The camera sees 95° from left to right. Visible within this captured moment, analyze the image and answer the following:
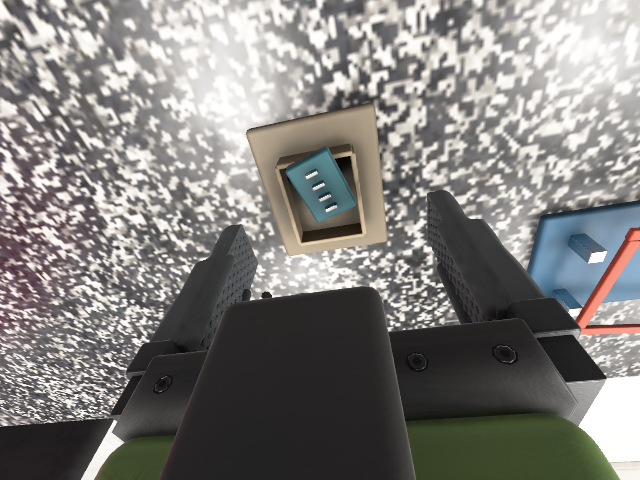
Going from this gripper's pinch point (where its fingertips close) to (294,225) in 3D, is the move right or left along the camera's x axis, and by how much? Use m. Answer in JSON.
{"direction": "left", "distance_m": 0.025}

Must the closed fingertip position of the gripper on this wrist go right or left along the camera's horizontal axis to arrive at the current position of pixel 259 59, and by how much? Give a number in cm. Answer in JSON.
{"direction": "left", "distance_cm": 4.2}

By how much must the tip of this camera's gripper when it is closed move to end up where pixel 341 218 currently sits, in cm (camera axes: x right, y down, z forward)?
(0.7, -1.1, 5.5)

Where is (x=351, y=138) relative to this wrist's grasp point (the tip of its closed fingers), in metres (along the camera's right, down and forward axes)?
(0.011, -0.057, 0.023)

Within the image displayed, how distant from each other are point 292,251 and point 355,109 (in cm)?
11.2

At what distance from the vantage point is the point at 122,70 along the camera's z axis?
170mm

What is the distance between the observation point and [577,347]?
0.069m

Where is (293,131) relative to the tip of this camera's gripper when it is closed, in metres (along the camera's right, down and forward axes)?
(-0.024, -0.061, 0.021)

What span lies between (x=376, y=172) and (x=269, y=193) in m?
0.073

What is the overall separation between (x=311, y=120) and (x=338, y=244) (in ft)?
0.303

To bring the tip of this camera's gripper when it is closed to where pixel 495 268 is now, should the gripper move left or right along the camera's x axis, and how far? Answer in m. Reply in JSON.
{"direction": "right", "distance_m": 0.047}

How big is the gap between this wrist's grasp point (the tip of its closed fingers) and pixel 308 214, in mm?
58

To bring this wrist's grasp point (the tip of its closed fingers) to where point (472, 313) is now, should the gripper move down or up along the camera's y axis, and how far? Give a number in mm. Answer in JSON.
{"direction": "down", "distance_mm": 31}

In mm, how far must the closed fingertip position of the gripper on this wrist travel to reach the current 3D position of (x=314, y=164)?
40

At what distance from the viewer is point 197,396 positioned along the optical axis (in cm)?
4.4

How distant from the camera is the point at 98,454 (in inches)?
97.84

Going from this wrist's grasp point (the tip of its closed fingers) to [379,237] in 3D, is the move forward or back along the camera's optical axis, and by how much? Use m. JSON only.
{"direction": "forward", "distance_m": 0.064}

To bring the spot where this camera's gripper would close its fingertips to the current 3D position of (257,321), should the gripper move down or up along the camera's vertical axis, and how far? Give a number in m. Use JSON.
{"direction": "down", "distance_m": 0.020}

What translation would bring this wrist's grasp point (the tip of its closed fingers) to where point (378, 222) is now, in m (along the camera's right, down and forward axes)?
(0.034, -0.008, 0.057)

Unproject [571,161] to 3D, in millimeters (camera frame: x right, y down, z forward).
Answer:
(164, -51, 193)
